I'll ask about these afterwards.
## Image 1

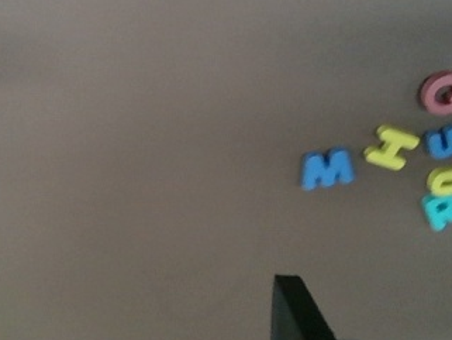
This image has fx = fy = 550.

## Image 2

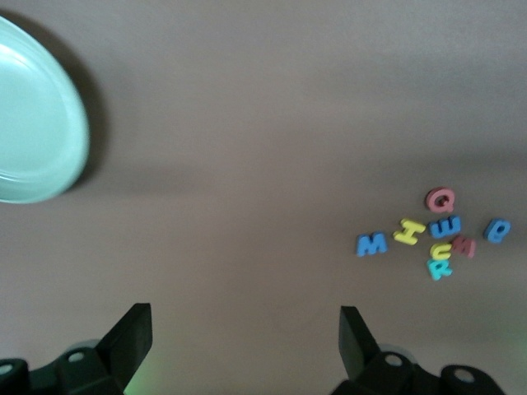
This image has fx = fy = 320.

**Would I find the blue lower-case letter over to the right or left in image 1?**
Right.

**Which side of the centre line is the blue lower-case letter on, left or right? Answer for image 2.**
Right.

